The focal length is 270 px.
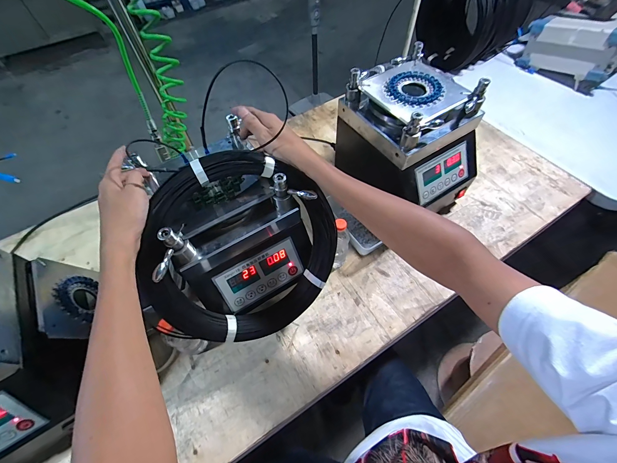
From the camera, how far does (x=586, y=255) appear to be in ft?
4.013

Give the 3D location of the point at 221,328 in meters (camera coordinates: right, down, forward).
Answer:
(-0.140, 0.156, 0.435)

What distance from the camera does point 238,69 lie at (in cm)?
236.3

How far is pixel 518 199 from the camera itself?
2.384 feet

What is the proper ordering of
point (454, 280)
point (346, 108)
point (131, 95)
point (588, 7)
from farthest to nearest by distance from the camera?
point (131, 95) → point (588, 7) → point (346, 108) → point (454, 280)

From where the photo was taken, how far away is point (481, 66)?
1135 mm

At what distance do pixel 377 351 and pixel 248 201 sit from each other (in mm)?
400

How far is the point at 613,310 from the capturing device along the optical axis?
2.376 feet

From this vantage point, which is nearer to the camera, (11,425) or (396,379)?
(11,425)

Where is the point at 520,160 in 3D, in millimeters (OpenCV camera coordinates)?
(627, -210, 798)

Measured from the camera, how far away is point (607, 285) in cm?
73.8

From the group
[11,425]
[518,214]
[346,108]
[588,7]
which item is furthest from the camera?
[588,7]

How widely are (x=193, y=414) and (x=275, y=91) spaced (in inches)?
98.57

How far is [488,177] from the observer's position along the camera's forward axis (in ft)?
2.519

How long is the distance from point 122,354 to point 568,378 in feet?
1.286

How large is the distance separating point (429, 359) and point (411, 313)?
761 millimetres

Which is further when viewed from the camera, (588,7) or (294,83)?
(294,83)

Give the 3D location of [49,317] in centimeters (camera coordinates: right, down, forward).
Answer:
(-43.7, 14.4, 45.6)

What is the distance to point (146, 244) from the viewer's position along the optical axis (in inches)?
14.37

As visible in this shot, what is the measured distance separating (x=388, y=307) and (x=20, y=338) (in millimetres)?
631

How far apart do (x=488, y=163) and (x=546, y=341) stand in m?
0.709

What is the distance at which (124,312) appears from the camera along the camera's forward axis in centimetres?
29.4

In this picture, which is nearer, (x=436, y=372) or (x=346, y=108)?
(x=346, y=108)
